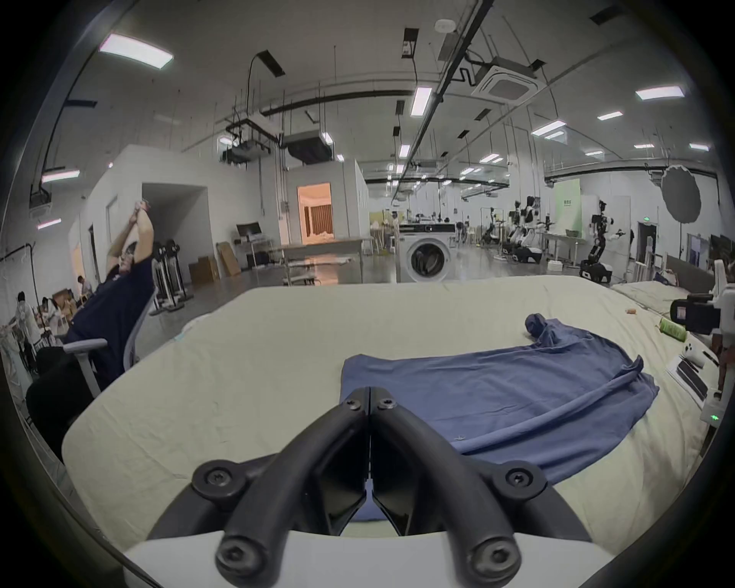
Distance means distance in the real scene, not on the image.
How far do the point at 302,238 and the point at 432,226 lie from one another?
5755 mm

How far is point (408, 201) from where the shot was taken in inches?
292.51

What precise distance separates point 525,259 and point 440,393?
5.062 meters

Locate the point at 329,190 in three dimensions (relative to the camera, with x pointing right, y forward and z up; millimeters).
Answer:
(-1227, 6375, 3355)

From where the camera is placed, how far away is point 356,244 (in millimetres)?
1937

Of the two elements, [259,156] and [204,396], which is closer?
[204,396]

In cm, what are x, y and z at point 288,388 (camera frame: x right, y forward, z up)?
(-14.9, 36.3, -17.5)

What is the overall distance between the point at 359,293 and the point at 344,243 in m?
1.083

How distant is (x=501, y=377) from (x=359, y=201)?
7.078 metres

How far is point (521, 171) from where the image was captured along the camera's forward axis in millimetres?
4994

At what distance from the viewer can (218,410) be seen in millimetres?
286

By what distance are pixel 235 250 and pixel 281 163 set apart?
314.7cm

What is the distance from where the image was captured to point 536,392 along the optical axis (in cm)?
27.9

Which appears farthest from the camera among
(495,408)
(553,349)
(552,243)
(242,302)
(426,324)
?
(552,243)

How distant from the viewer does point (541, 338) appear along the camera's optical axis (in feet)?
1.277

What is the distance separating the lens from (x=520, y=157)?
485.1 cm

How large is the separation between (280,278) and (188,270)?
300.2 cm

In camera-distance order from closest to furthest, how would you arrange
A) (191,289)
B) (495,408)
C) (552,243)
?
(495,408), (191,289), (552,243)

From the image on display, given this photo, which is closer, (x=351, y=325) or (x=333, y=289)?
(x=351, y=325)

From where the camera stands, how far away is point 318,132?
4457 millimetres

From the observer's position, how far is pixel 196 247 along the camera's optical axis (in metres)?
4.219

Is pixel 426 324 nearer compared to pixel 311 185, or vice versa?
pixel 426 324

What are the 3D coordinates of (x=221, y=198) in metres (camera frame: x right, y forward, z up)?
(-3.743, 4.381, 2.464)
